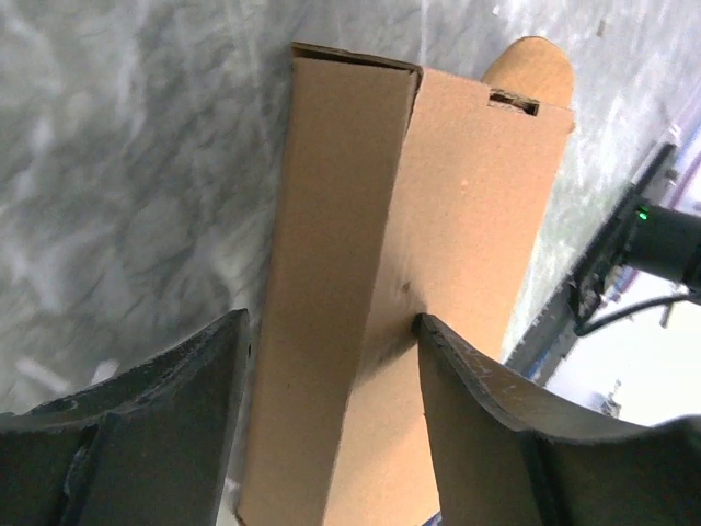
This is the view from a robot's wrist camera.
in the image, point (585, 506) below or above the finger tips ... below
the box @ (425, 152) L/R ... right
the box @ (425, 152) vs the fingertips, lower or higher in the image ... higher
